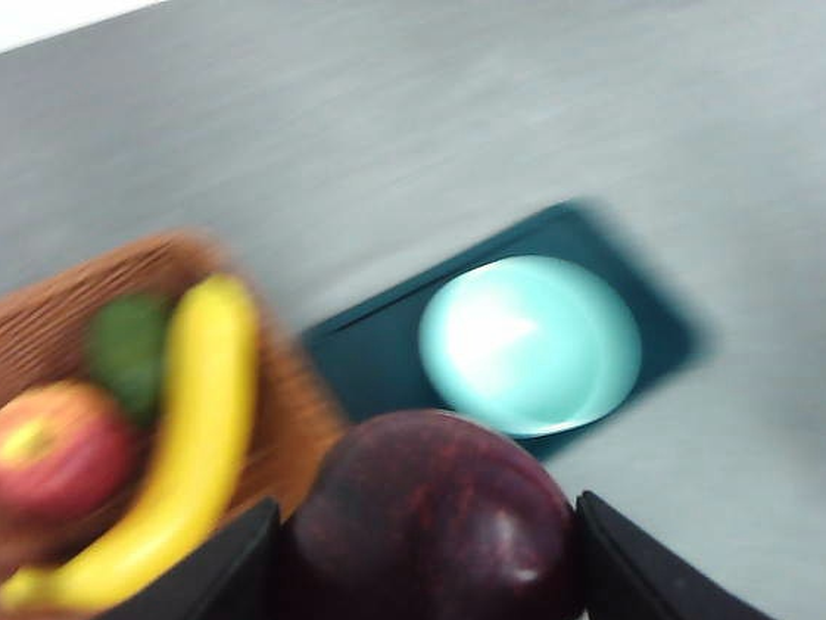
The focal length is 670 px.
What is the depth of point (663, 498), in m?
0.44
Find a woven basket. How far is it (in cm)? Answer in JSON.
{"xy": [15, 345], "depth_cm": 39.8}
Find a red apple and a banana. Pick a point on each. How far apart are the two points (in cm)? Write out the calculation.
Red apple: pixel (55, 452), depth ≈ 34.1 cm
Banana: pixel (205, 430), depth ≈ 36.8 cm
Difference across the image ≈ 6.7 cm
Depth difference = 36.8 − 34.1 = 2.7 cm
Distance = √(difference across the image² + depth difference²) = √(6.7² + 2.7²) = 7.2 cm
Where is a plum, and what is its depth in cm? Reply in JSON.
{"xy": [427, 575], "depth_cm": 9.6}
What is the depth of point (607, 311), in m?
0.50
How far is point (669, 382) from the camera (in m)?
0.48
